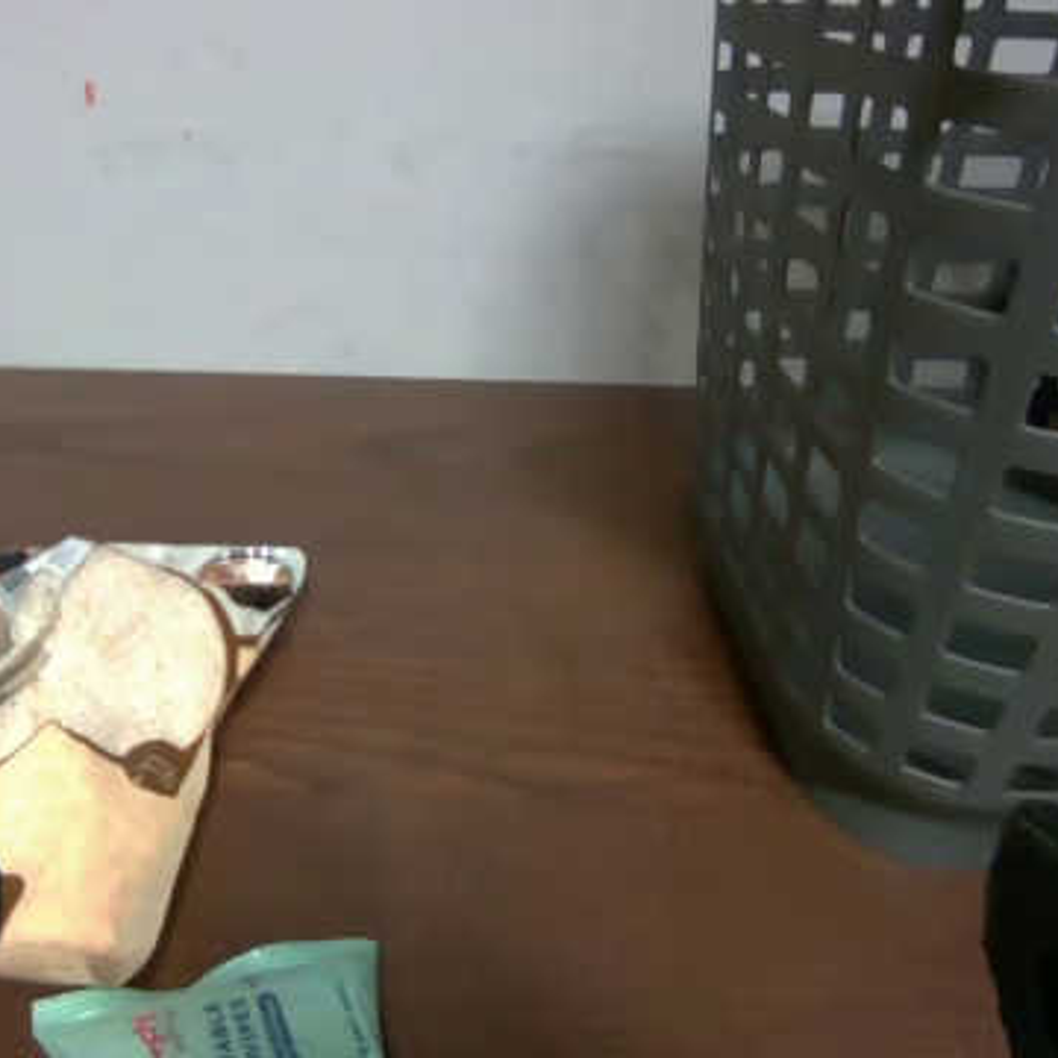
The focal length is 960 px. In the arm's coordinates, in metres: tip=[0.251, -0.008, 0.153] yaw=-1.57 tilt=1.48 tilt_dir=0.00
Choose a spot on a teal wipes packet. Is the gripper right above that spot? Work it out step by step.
Teal wipes packet: at (218, 1015)
Where the gripper would land: below the picture
Error right in the picture ~ -0.048 m
Error up in the picture ~ 0.067 m
Picture right, in the arm's axes = (cos(yaw), sin(yaw)) = (cos(-1.57), sin(-1.57)) = (0.001, -1.000)
Picture up, in the arm's axes = (-sin(yaw), cos(yaw)) = (1.000, 0.001)
Move = error right * picture right + error up * picture up = -0.048 * (0.001, -1.000) + 0.067 * (1.000, 0.001) = (0.067, 0.048) m
New position = tip + move = (0.251, -0.008) + (0.067, 0.048) = (0.318, 0.040) m
Distance to move = sqrt(0.067**2 + 0.048**2) = 0.082 m
Lined up (within 0.02 m)? 0.082 >= 0.02, so no
